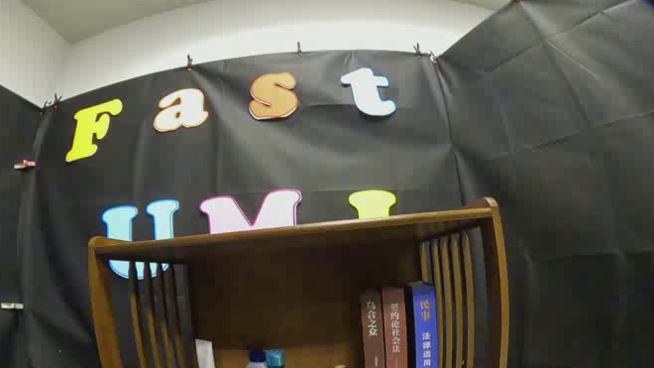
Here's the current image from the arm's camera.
depth at the wooden shelf at (x=296, y=234):
382 mm
the wooden shelf at (x=296, y=234) ↔ the point at (x=256, y=115) distance:
1018 mm
depth reading for the point at (x=364, y=267):
682 mm
the point at (x=256, y=115) depth from viewpoint:
1286 mm
the point at (x=328, y=317) or the point at (x=328, y=238) in front:
the point at (x=328, y=238)
the point at (x=36, y=136) depth (from camera):
1097 mm
distance from the point at (x=198, y=77) to the point at (x=328, y=238):
1241 mm
3D distance between the point at (x=36, y=136) and the point at (x=82, y=270):
856 mm
